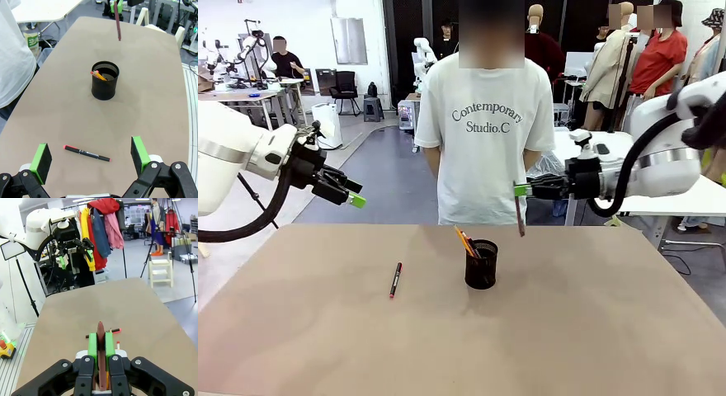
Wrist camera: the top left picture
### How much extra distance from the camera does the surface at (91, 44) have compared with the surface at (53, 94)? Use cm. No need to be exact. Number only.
16

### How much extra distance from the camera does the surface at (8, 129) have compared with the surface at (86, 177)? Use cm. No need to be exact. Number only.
6

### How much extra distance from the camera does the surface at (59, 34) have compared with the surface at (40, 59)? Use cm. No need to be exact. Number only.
59

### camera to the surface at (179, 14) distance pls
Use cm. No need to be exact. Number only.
181

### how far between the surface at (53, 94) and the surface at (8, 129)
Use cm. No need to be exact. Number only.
20

